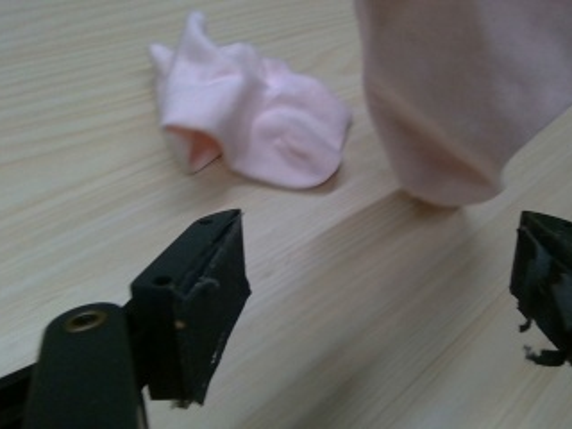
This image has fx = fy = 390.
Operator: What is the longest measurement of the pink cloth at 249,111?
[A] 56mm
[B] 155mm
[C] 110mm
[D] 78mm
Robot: C
